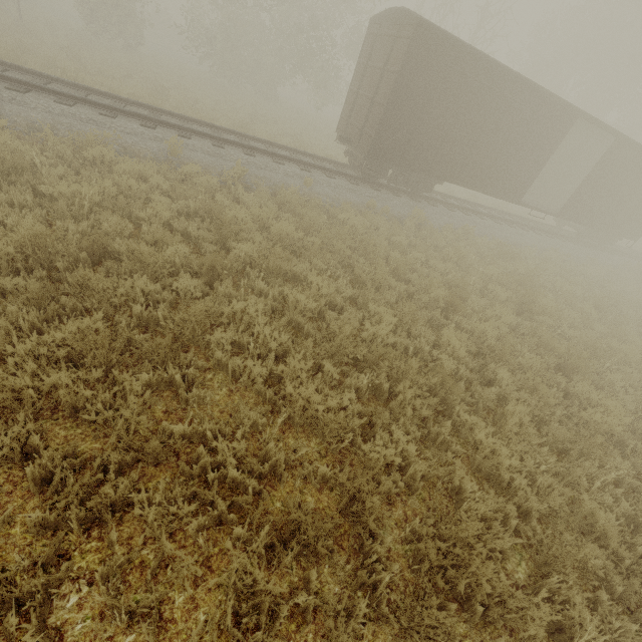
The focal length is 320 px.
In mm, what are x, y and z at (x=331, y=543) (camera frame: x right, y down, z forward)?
(96, 2028, 2930)

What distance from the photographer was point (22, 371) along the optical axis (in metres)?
3.27

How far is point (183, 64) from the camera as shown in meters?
26.4

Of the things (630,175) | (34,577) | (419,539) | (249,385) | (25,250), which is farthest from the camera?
(630,175)

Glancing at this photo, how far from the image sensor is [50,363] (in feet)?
11.8

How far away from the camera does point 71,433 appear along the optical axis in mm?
3225

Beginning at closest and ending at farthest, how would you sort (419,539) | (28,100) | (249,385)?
(419,539) < (249,385) < (28,100)

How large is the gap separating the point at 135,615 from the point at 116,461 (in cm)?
117

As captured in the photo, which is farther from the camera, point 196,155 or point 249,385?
point 196,155

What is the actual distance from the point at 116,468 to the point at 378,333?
3.90 metres

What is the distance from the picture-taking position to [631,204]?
16.4 m

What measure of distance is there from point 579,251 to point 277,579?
21.8 m

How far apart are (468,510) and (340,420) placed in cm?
180

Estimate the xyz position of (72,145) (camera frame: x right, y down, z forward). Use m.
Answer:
(-6.03, -4.25, 7.80)

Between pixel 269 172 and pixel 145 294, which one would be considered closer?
pixel 145 294

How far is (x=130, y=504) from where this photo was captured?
2803 mm

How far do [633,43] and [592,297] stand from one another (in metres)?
28.8

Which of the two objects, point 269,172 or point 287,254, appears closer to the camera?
point 287,254

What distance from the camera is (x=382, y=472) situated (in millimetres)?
3699

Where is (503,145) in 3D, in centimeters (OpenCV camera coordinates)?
(689, -662, 1215)

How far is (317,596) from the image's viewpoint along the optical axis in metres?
2.86

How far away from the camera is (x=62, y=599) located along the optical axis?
2365 millimetres
